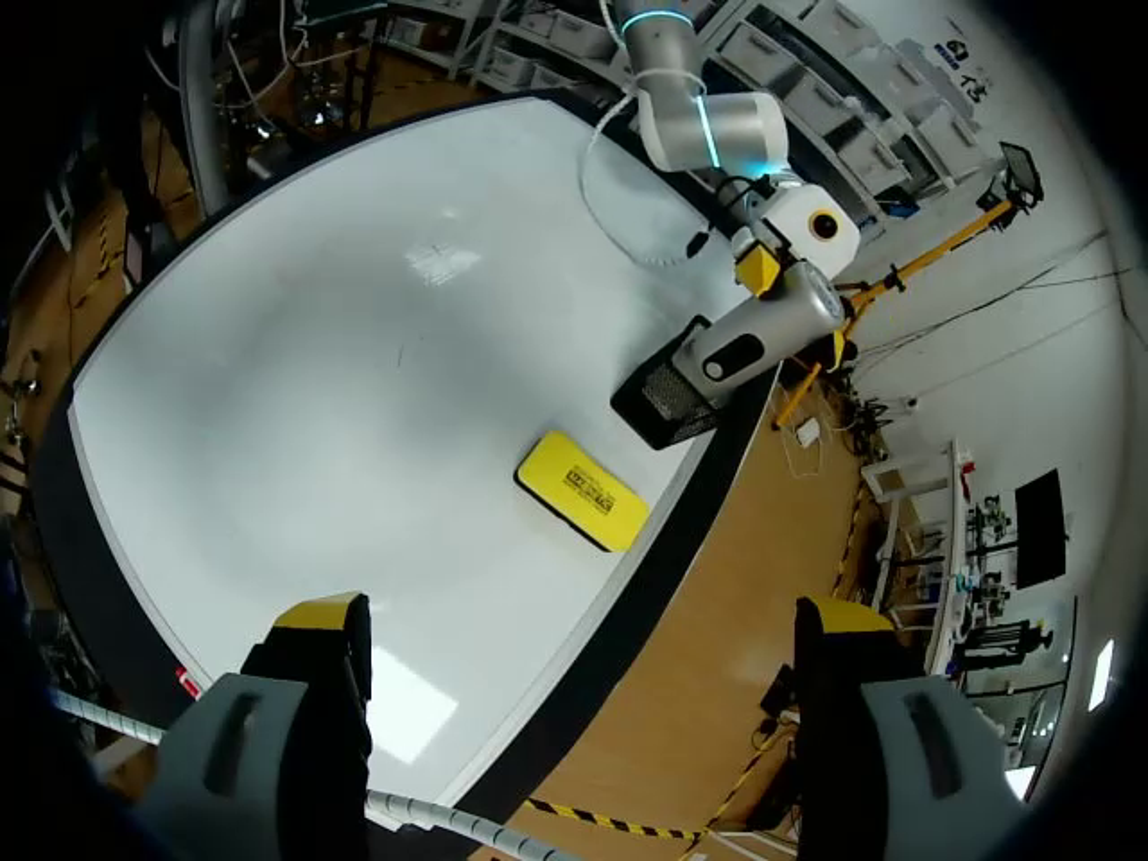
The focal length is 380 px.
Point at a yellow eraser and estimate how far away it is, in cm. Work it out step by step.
Location: (556, 474)
Opposite edges: (531, 450), (635, 535)
Size in pixels = sqrt((635 - 531)**2 + (535 - 450)**2) = 134 px
Actual size ~ 11.0 cm
Distance = focal length * actual size / size in pixels = 380 * 11.0 / 134 = 31.2 cm
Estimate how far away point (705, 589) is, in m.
1.284
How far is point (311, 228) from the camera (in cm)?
27.2
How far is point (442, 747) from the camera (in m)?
0.210
